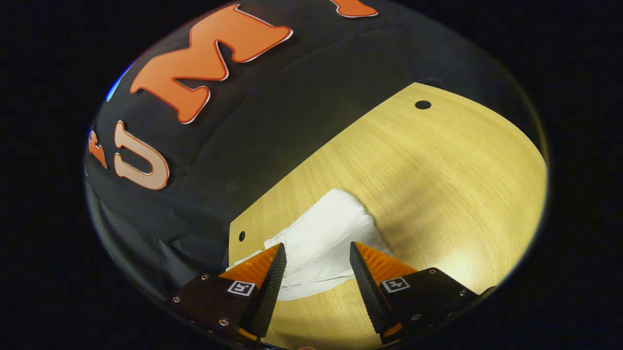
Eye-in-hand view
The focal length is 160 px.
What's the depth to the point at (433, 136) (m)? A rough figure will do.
Roughly 0.28 m.

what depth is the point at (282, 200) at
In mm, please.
Roughly 530 mm.

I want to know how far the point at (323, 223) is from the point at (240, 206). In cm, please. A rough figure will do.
Roughly 45 cm.

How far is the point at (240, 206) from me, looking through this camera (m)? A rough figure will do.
Roughly 0.61 m.

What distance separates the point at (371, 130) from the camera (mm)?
Roughly 431 mm.

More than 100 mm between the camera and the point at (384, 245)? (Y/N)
Y.

